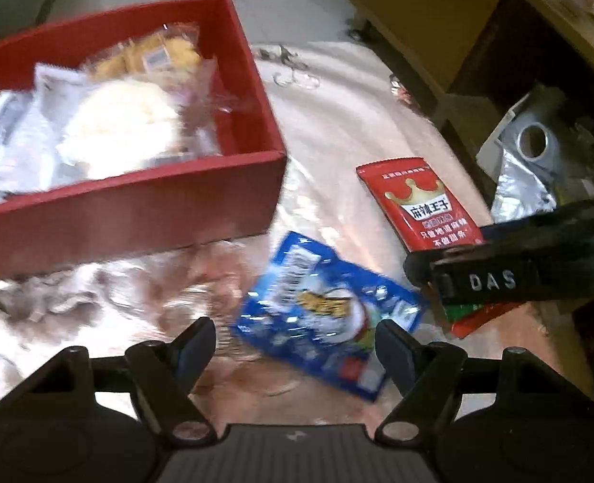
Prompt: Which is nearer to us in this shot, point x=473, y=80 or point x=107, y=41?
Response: point x=107, y=41

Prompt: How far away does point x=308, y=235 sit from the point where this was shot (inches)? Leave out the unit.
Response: 9

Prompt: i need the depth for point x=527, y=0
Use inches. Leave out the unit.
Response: 12

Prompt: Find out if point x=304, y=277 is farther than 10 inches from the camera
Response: No

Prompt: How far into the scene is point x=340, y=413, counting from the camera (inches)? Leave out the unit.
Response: 7

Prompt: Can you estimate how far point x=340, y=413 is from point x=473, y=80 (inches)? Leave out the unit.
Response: 23

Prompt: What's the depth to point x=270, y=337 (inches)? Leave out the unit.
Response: 7

